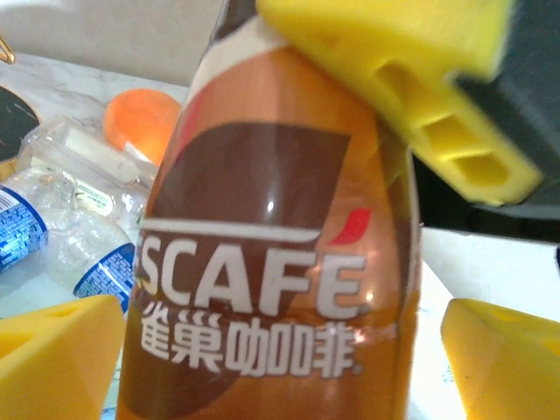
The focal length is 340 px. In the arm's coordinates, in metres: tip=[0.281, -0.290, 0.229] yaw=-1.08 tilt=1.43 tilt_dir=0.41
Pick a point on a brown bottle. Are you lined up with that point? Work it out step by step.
Brown bottle: at (271, 262)
Where the gripper would land, going straight down: (282, 315)
Offset right in the picture ≈ -0.022 m
Offset up in the picture ≈ -0.016 m, after correcting for the viewing angle (in raw pixels, the point is above the landing spot)
Picture right, in the arm's axes = (cos(yaw), sin(yaw)) = (cos(-1.08), sin(-1.08)) = (0.471, -0.882)
Picture up, in the arm's axes = (-sin(yaw), cos(yaw)) = (0.882, 0.471)
Move = offset right · picture right + offset up · picture up = -0.022 · (0.471, -0.882) + (-0.016) · (0.882, 0.471) = (-0.024, 0.012) m
Target = tip + move = (0.281, -0.290) + (-0.024, 0.012) = (0.257, -0.278) m
Distance to move = √((-0.024)² + 0.012²) = 0.027 m
Lined up (within 0.02 m)? 0.027 ≥ 0.02, so no
